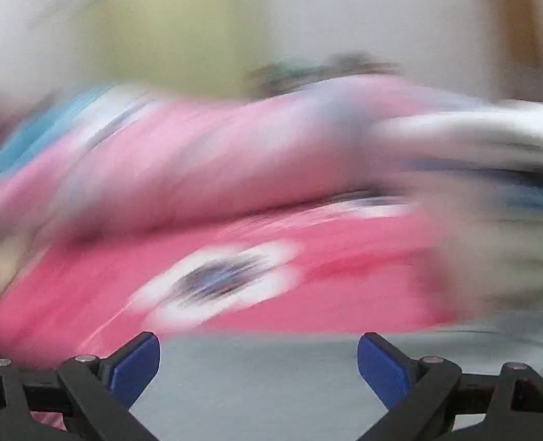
front-most of the pink bedspread @ 328,259, the spot at 130,136: pink bedspread @ 328,259
farthest of the grey garment @ 275,389 and the spot at 171,56: spot at 171,56
distance to the spot at 523,90 minus distance to the spot at 321,351 (inches): 54.0
